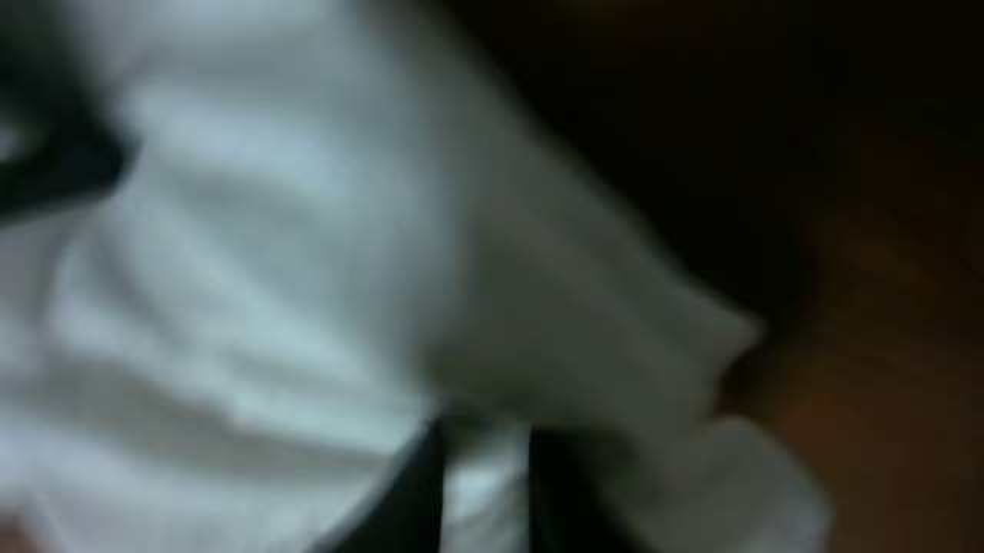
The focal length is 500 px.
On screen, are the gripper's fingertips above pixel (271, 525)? Yes.
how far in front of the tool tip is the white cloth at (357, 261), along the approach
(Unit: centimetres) I'd say 4.0 centimetres.
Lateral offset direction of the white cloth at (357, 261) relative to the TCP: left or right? I'm going with left.
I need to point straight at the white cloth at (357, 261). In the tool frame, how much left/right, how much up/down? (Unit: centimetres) Move the gripper 3.2 centimetres left and 2.3 centimetres up.
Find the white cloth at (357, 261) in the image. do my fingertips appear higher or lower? In the image, the fingertips appear lower than the white cloth at (357, 261).
